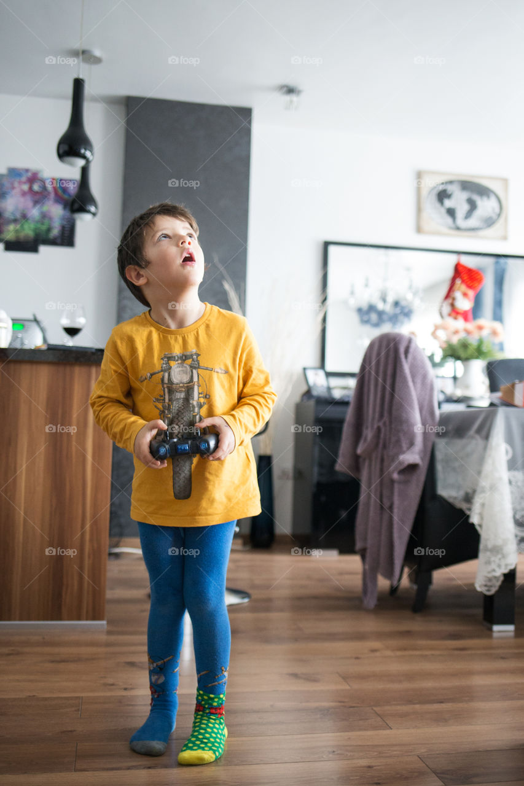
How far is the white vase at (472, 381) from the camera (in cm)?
308.0
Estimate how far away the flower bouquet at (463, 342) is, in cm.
309.8
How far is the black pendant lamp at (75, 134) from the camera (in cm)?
247.7
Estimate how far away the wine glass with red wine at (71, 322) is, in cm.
245.9
